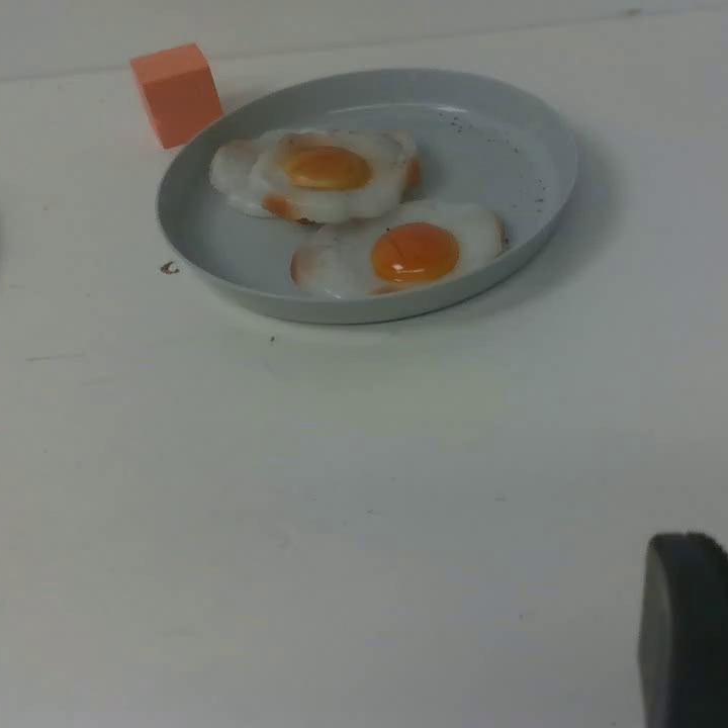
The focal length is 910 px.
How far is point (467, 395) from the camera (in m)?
0.334
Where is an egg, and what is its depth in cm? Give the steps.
Location: (397, 252)
Edge pixels: (292, 277), (498, 222)
Apparent size = √((498 − 292)² + (277 − 222)²) = 213 px
Physical size ≈ 9.1 cm
Distance from the camera = focal length × physical size ÷ apparent size = 910 × 9.1 ÷ 213 = 38.9 cm
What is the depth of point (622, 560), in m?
0.278
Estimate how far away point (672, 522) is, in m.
0.286
